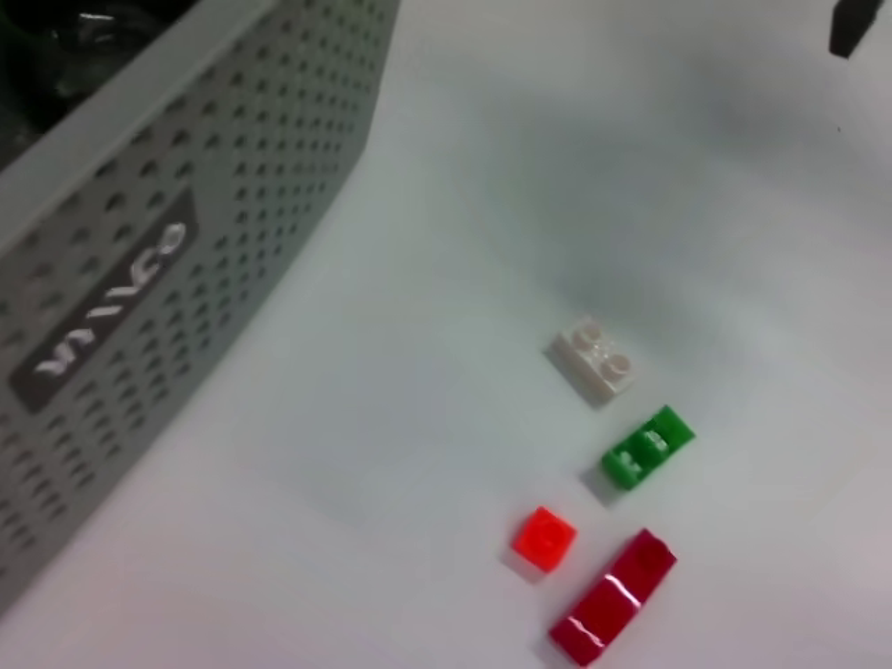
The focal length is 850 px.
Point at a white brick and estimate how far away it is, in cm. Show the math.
Pixel: (595, 358)
Endpoints: (569, 329), (623, 389)
Apparent span = √((623 - 569)² + (389 - 329)²) = 81 px
Physical span ≈ 3.0 cm
Distance = focal length · physical span / apparent span = 850 · 3.0 / 81 = 31.5 cm
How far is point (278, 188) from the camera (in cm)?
25.0
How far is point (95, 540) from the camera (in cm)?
26.1
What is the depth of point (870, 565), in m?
0.310
